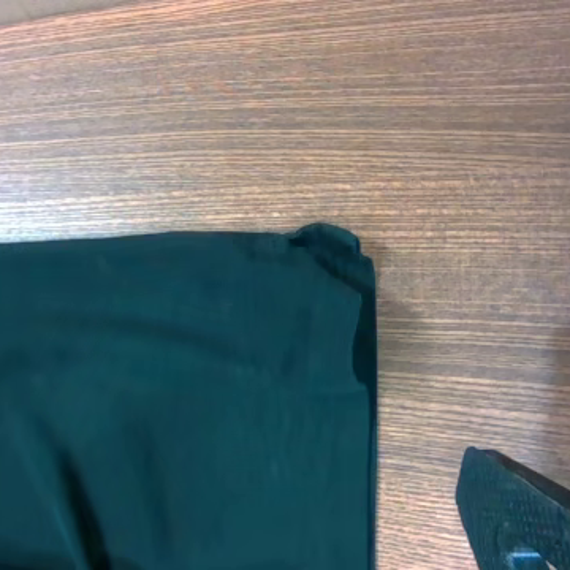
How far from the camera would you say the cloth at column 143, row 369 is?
around 10.7 in

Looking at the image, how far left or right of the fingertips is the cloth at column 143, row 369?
left by 1.8 in

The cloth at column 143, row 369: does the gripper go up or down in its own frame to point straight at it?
down

